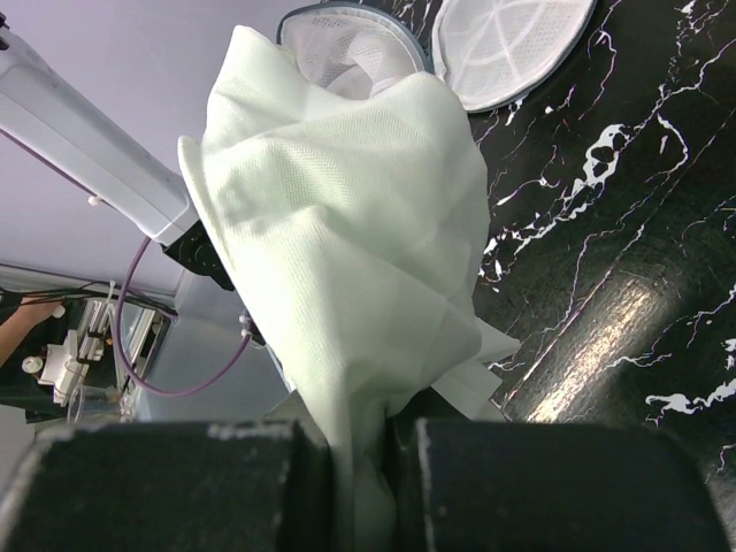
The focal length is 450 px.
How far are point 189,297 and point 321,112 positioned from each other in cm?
74.4

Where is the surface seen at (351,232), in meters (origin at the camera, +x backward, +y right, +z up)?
(-0.087, -0.004, 0.009)

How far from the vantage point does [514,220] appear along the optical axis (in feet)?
1.115

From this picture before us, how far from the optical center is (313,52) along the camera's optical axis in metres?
0.463

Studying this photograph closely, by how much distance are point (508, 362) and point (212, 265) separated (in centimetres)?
30.7

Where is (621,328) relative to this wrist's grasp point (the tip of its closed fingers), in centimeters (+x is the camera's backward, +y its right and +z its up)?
(-12.0, 15.2, -0.9)

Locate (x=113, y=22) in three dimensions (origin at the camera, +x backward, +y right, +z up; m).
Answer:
(-0.586, -0.342, 0.340)

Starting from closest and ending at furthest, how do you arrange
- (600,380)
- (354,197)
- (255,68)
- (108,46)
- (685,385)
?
(354,197)
(255,68)
(685,385)
(600,380)
(108,46)

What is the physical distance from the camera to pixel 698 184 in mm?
255

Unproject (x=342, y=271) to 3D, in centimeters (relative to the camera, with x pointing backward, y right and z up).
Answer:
(-8.0, -0.5, 0.2)

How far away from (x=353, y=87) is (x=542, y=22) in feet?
0.642

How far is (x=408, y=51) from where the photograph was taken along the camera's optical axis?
437 mm

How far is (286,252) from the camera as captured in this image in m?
0.082

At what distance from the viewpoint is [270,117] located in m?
0.109

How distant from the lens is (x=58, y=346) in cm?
127.7

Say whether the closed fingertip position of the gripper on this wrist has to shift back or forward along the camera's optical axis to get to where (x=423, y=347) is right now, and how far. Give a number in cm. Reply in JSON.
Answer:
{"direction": "back", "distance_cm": 6.0}

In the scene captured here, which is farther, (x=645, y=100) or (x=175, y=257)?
(x=175, y=257)

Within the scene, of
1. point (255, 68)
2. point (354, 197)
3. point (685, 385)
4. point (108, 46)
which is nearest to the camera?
point (354, 197)

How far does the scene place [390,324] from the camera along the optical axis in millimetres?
83

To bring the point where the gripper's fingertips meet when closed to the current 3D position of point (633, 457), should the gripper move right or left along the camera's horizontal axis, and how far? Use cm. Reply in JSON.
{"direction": "right", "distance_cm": 2.1}

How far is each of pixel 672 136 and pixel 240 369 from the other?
0.523 metres

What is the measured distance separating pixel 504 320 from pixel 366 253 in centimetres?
26.6

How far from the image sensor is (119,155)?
38.0cm

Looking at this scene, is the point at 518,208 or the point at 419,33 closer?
the point at 518,208

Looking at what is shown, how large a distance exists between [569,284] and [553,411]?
8.3 centimetres

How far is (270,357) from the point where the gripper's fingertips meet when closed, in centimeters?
42.2

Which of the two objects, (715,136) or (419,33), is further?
(419,33)
